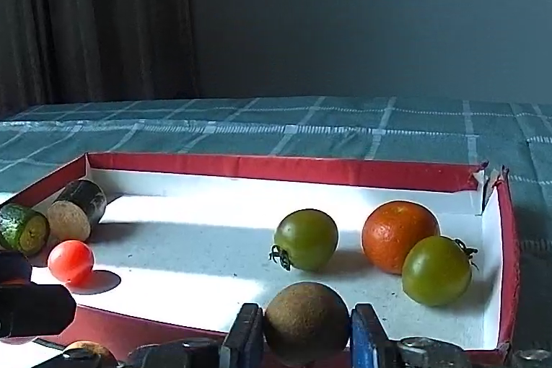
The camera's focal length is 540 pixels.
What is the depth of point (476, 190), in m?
0.354
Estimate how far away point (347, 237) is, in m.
0.342
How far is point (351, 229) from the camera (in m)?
0.350
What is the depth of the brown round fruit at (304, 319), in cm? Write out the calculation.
True size ≈ 2.1 cm
Opposite edges: (291, 284), (319, 358)
Size in the image = sqrt((319 - 291)^2 + (358 - 284)^2) = 79 px
Depth = focal length * true size / size in the image = 540 * 2.1 / 79 = 14.4 cm
